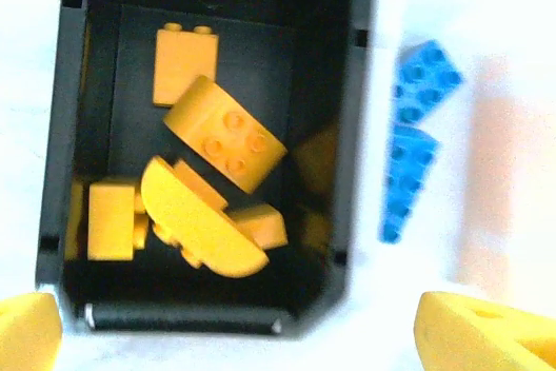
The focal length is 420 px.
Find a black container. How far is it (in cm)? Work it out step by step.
Pixel: (61, 113)
Edge pixels: (50, 115), (360, 144)
Size in the image = √((360 − 50)² + (144 − 115)²) = 311 px
True size ≈ 11.9 cm
Distance from the camera = focal length × true size / size in the image = 420 × 11.9 / 311 = 16.1 cm
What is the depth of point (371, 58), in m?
0.167
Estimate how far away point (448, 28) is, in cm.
22.2
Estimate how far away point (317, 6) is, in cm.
20.0
